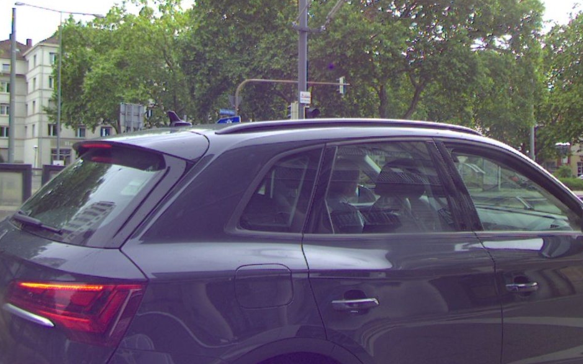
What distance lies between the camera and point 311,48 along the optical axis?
36939mm

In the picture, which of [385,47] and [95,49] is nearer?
[385,47]

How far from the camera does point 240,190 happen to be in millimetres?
2234

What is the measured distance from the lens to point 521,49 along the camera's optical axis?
1703 inches

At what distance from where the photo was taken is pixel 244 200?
7.97ft

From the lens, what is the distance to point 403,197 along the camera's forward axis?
3138mm

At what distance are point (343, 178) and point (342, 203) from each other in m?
0.14

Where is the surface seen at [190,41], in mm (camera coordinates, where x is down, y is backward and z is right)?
(-9780, -43325, -7324)

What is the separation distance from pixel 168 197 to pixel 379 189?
49.4 inches

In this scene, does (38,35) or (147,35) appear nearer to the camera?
(147,35)

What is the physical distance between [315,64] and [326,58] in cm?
97

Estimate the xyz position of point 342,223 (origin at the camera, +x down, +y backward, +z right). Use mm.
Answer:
(233, -3653, 296)

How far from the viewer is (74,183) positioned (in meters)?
3.04

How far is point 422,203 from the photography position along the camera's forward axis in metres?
2.88

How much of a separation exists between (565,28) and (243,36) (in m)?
45.2

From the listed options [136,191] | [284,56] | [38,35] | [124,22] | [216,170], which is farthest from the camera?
[38,35]

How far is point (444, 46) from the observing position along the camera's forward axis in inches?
1479

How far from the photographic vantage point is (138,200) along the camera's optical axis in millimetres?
2100

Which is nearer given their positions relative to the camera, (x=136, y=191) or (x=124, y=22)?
(x=136, y=191)

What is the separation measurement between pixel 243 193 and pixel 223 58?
43633mm

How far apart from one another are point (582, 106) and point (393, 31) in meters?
47.4

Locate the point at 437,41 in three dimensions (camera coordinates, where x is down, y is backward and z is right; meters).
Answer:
(-8.19, -37.25, 8.72)

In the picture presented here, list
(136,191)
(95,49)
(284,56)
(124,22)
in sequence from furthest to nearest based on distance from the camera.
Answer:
(95,49), (124,22), (284,56), (136,191)
